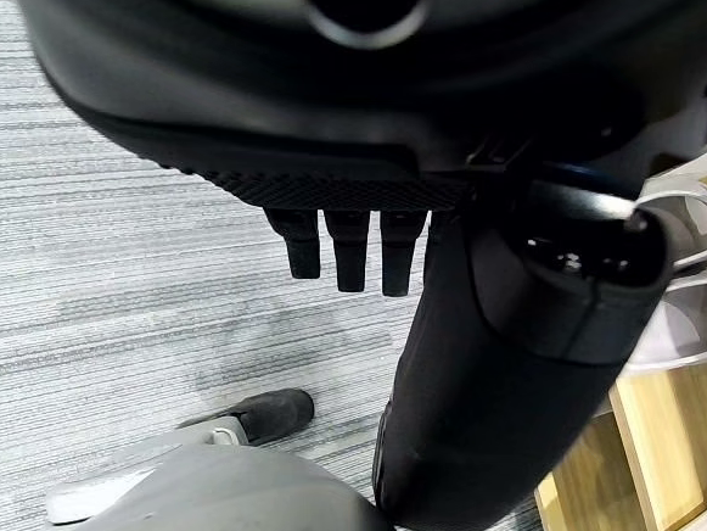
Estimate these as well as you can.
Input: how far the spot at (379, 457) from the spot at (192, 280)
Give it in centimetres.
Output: 47.9 cm
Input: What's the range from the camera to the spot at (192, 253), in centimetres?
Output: 53.0 cm
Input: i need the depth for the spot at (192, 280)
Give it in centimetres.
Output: 52.2 cm
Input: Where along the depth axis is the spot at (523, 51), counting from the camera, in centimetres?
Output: 4.2 cm
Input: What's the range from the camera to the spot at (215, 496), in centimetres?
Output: 9.1 cm
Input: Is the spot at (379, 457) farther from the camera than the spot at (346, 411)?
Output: no
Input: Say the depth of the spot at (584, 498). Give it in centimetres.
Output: 49.9 cm
